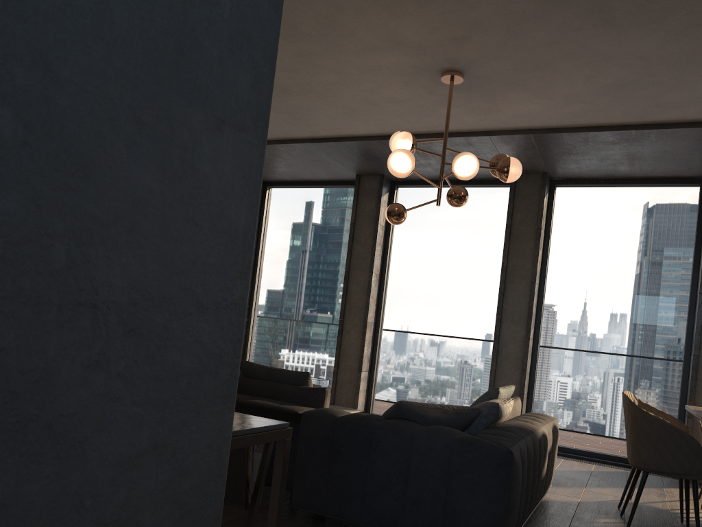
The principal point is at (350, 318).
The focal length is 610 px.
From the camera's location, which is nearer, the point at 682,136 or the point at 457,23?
the point at 457,23

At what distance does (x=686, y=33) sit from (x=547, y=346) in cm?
364

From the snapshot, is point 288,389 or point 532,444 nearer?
point 532,444

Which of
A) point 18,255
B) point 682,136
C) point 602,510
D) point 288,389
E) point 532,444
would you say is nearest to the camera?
point 18,255

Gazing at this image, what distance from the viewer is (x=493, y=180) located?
7042 mm

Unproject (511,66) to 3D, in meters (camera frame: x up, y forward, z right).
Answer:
(1.81, 4.34, 1.15)

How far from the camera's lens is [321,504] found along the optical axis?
123 inches

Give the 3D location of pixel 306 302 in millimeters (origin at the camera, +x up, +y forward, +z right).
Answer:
(222, 8022, -595)

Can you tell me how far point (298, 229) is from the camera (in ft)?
26.8

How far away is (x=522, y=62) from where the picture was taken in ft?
14.0

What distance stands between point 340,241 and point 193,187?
23.7 feet

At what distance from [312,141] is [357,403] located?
3052 millimetres

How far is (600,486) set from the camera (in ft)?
16.5

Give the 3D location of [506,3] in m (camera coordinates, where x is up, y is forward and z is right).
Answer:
(1.86, 3.58, 0.92)

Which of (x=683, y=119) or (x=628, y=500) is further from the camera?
(x=683, y=119)

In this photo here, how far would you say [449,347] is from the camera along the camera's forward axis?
7152 mm

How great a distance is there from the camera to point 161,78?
0.64m

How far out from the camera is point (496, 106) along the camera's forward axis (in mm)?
5080

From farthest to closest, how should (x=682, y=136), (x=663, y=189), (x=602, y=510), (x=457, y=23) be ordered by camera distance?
(x=663, y=189) > (x=682, y=136) > (x=602, y=510) > (x=457, y=23)

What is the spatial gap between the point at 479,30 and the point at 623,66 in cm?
108

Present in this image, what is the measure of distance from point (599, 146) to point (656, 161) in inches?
26.9

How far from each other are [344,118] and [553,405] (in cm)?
374

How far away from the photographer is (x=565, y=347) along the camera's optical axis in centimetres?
660
